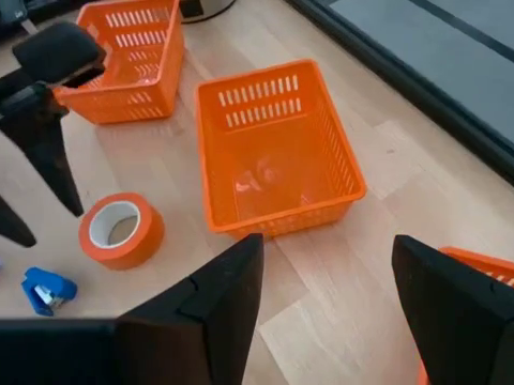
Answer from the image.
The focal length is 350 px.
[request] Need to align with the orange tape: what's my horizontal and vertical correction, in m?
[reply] Left 0.149 m; down 0.086 m.
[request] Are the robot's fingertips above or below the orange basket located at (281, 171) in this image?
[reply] Below.
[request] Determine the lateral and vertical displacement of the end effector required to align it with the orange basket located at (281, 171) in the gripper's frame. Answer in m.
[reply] Left 0.028 m; down 0.041 m.
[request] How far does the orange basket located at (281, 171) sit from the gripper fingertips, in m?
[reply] 0.220 m.
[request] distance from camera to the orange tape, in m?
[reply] 0.269 m.
